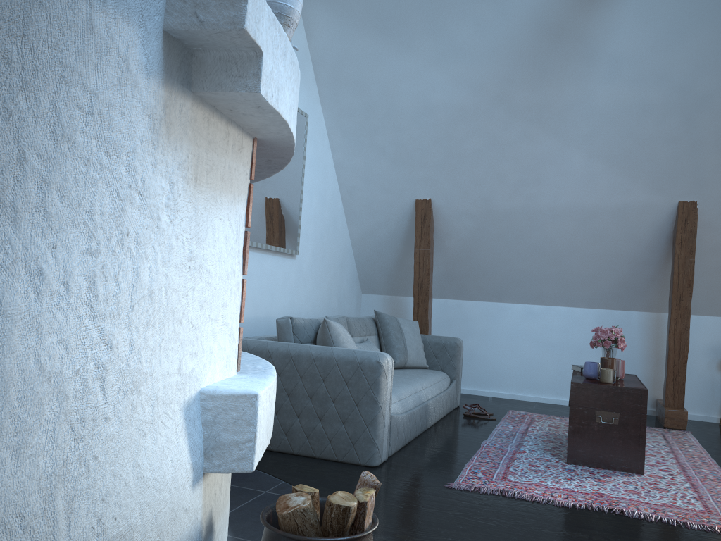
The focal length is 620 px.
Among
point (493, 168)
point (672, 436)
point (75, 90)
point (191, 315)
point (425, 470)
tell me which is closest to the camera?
point (75, 90)

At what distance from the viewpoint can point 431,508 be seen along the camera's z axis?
9.08ft

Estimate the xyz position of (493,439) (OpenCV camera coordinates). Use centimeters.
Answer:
(91, 115, 427)

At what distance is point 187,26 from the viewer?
4.45 ft

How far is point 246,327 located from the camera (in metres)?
4.53

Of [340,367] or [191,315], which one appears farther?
[340,367]

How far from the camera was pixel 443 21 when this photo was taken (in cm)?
481

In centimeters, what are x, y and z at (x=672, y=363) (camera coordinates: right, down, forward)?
(262, 78, 524)

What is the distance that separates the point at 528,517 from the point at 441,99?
3512 millimetres

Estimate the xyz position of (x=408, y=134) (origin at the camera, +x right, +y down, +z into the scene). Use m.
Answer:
(0.42, -1.19, 5.49)

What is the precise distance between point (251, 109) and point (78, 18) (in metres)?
0.50

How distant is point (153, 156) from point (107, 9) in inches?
11.7

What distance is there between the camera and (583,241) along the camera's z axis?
560cm

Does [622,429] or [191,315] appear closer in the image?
[191,315]

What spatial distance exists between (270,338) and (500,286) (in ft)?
9.61

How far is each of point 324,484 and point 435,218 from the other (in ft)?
11.2

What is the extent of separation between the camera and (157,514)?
1313mm

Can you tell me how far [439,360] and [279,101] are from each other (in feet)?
13.5

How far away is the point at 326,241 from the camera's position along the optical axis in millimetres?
5833

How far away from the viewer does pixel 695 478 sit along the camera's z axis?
11.7ft

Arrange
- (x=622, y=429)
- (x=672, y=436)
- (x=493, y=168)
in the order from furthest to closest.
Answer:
(x=493, y=168) → (x=672, y=436) → (x=622, y=429)

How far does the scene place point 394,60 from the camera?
16.8ft

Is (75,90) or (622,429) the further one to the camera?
(622,429)
